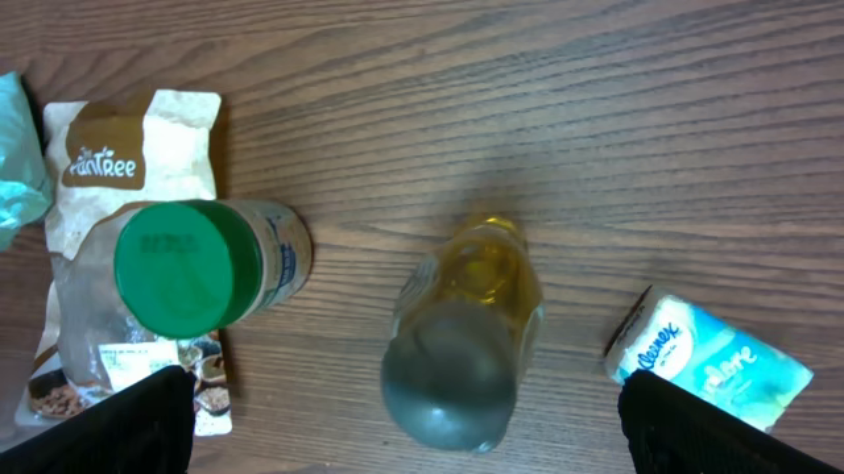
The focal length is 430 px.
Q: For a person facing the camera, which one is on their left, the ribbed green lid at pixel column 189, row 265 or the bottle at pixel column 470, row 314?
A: The bottle.
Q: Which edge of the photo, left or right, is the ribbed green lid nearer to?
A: Left.
